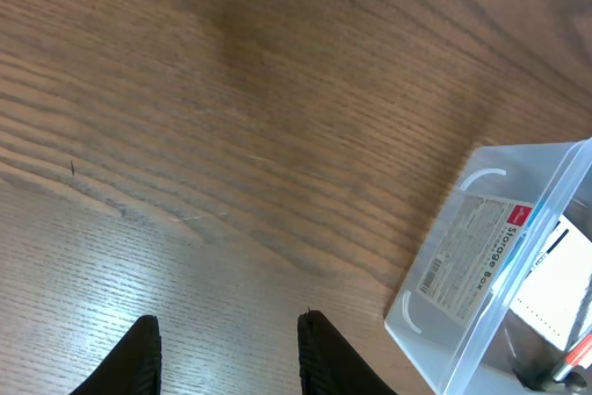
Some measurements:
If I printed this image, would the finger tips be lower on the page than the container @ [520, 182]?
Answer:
yes
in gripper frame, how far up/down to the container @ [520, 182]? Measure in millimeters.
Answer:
21 mm down
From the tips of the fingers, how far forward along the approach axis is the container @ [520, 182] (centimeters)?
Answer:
14.0 cm
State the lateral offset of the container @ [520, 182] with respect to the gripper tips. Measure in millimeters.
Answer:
167 mm to the right
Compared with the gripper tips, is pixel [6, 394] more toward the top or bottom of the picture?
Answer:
bottom
